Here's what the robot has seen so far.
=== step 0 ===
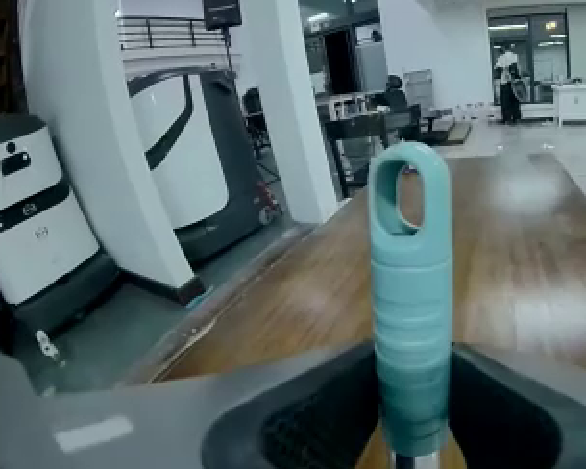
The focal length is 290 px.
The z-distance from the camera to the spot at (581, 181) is 173.2 centimetres.
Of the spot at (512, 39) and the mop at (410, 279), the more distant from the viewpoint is the spot at (512, 39).
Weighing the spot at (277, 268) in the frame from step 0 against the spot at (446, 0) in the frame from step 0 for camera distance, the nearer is the spot at (277, 268) in the frame from step 0.
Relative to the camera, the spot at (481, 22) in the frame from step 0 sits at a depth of 343.9 centimetres.
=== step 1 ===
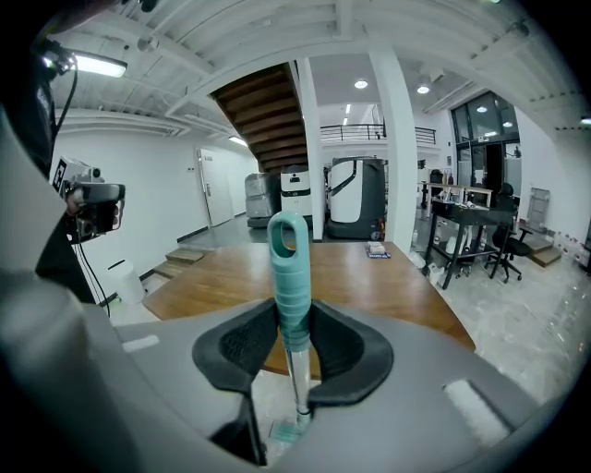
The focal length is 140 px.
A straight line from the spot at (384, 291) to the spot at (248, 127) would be 305.3 centimetres long.
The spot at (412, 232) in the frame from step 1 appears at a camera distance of 117.4 centimetres.
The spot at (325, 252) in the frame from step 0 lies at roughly 57.1 centimetres from the camera.
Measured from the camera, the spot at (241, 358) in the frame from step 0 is 39.8 centimetres away.
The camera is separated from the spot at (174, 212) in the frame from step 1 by 231.4 centimetres.
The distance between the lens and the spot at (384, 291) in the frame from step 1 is 35.2 centimetres.
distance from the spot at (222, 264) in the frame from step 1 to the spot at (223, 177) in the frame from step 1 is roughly 377.4 centimetres
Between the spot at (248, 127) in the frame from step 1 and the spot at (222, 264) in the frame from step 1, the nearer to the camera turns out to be the spot at (222, 264) in the frame from step 1.
